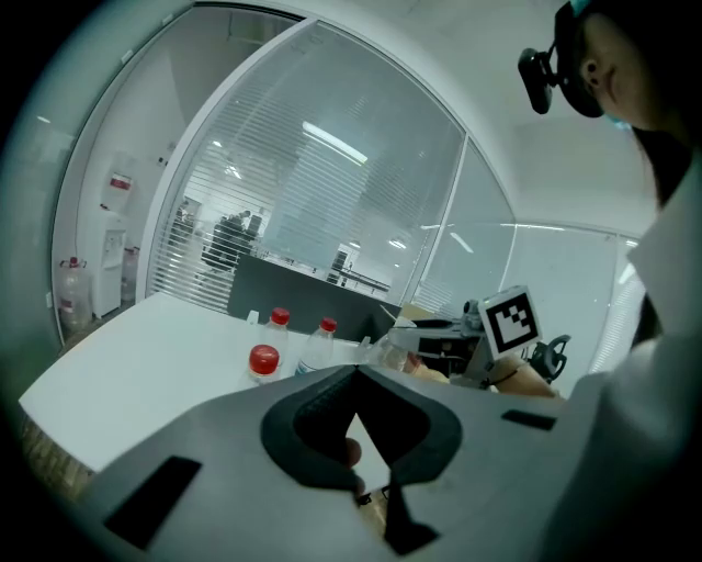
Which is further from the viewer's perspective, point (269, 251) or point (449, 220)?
point (449, 220)

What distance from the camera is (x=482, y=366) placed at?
0.146 m

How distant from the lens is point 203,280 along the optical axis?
504mm

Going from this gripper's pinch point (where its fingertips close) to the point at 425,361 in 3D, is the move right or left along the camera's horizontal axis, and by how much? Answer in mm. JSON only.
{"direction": "right", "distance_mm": 108}

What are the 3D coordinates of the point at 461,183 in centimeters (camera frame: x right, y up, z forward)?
(73.7, 67.7, 92.7)

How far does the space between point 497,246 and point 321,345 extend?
5.950 feet

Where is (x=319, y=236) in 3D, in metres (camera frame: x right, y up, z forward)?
(-0.149, 0.194, 0.685)

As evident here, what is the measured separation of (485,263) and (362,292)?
47.76 inches

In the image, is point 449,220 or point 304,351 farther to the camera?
point 449,220

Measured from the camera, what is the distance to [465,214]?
0.999 meters

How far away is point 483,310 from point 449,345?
0.192ft

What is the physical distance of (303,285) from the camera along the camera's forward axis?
633 millimetres

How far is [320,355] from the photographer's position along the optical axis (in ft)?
1.059

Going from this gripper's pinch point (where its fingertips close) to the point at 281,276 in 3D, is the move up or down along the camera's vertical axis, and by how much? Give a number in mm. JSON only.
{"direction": "up", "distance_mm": 74}

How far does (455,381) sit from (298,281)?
57.9 centimetres

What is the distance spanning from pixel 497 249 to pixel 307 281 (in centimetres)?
174.4

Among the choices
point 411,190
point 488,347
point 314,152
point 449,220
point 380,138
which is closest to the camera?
point 488,347

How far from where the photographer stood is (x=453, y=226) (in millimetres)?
966

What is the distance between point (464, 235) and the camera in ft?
3.390

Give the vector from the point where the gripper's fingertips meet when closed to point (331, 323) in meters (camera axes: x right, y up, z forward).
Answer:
(-0.055, -0.032, 0.222)

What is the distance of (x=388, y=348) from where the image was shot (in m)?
0.228

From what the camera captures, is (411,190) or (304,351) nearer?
(304,351)

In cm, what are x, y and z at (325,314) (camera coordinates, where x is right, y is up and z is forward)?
(-12.7, -14.3, 70.1)

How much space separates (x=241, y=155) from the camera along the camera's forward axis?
1.534ft

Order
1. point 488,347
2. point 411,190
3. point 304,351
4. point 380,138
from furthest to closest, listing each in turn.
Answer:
point 411,190, point 380,138, point 304,351, point 488,347

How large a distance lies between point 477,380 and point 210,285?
794 millimetres

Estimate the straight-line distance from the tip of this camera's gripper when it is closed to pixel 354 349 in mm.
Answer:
682
